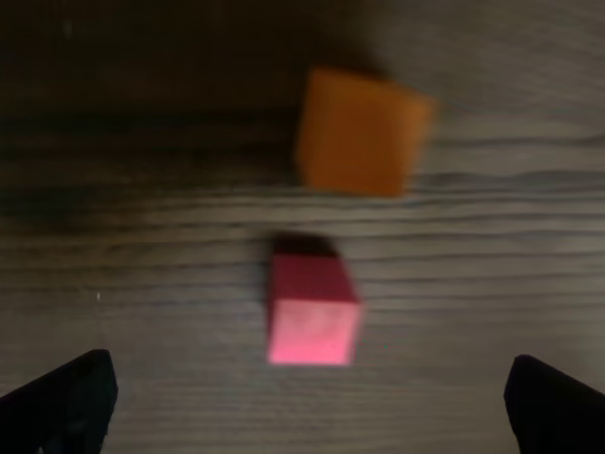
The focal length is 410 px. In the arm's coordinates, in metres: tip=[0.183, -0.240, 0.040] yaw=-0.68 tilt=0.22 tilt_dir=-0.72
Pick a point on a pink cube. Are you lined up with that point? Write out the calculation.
Pink cube: at (313, 315)
Spot straight below the gripper: (290, 305)
Offset right in the picture ~ 0.007 m
Offset up in the picture ~ -0.004 m
Picture right, in the arm's axes = (cos(yaw), sin(yaw)) = (cos(-0.68), sin(-0.68)) = (0.778, -0.629)
Picture up, in the arm's axes = (-sin(yaw), cos(yaw)) = (0.629, 0.778)
Move = offset right * picture right + offset up * picture up = 0.007 * (0.778, -0.629) + (-0.004) * (0.629, 0.778) = (0.003, -0.008) m
Target = tip + move = (0.183, -0.240) + (0.003, -0.008) = (0.186, -0.248) m
Distance to move = sqrt(0.003**2 + (-0.008)**2) = 0.009 m
Lined up (within 0.02 m)? 0.009 < 0.02, so yes
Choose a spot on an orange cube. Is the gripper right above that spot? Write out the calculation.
Orange cube: at (362, 131)
Spot straight below the gripper: (290, 305)
Offset right in the picture ~ 0.019 m
Offset up in the picture ~ 0.051 m
Picture right, in the arm's axes = (cos(yaw), sin(yaw)) = (cos(-0.68), sin(-0.68)) = (0.778, -0.629)
Picture up, in the arm's axes = (-sin(yaw), cos(yaw)) = (0.629, 0.778)
Move = offset right * picture right + offset up * picture up = 0.019 * (0.778, -0.629) + 0.051 * (0.629, 0.778) = (0.047, 0.028) m
Target = tip + move = (0.183, -0.240) + (0.047, 0.028) = (0.230, -0.212) m
Distance to move = sqrt(0.047**2 + 0.028**2) = 0.055 m
Lined up (within 0.02 m)? 0.055 >= 0.02, so no
